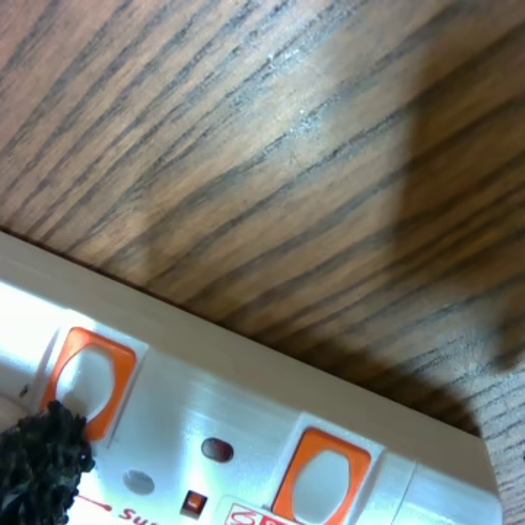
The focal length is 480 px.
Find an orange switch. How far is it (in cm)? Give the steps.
Pixel: (327, 471)
Edge pixels: (289, 468), (355, 497)
Size in the image = sqrt((355 - 289)^2 + (497 - 468)^2) = 72 px
Physical size: about 1.5 cm
Distance = focal length * physical size / size in the image = 480 * 1.5 / 72 = 10.0 cm
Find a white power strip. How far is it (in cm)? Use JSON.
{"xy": [239, 439], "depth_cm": 9.9}
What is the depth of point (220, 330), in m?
0.112
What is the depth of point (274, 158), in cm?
10.0
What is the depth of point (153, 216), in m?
0.109
